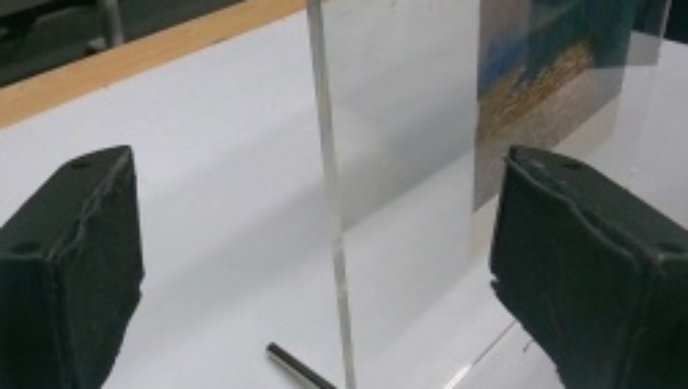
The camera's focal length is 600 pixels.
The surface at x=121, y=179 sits 9.3 cm from the camera.
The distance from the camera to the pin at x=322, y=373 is 26.1 cm.
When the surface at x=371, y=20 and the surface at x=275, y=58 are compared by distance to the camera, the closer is the surface at x=371, y=20.
